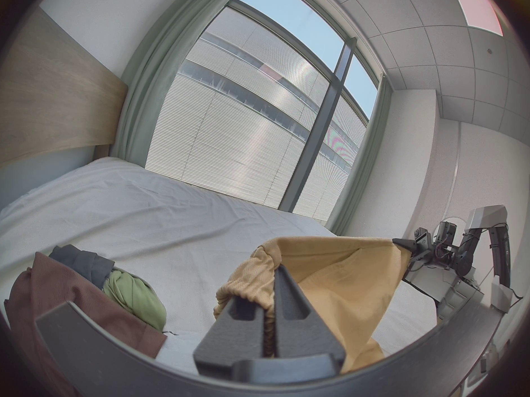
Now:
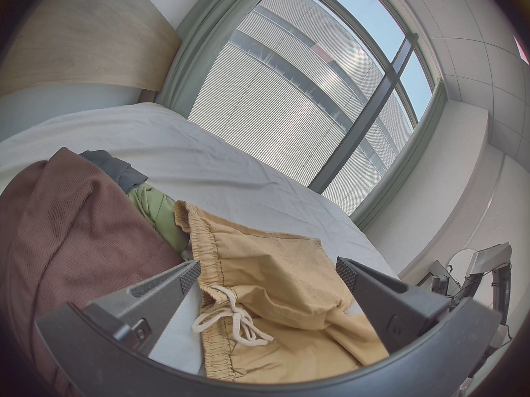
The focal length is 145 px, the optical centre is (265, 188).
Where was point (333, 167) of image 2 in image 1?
[299, 178]
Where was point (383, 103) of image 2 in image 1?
[334, 107]
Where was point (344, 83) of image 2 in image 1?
[295, 96]
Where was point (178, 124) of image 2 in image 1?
[135, 177]
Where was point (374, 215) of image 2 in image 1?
[351, 212]
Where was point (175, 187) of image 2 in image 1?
[142, 259]
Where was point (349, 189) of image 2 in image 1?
[321, 194]
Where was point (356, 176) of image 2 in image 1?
[324, 180]
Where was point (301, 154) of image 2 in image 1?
[266, 174]
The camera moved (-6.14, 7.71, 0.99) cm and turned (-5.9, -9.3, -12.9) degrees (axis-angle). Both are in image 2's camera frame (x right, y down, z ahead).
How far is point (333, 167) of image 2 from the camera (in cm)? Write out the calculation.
Match in image 1: (299, 178)
Lens distortion: small
With the camera's turn undone = (299, 178) rotated by (5.9, 9.3, 12.9) degrees = (329, 173)
Shift in y = 173 − 167 = 6 px, too small to triangulate
Depth by eye ≈ 137.4 cm
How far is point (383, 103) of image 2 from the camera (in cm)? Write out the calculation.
Match in image 1: (334, 107)
Lens distortion: too large to triangulate
Depth by eye ≈ 108.5 cm
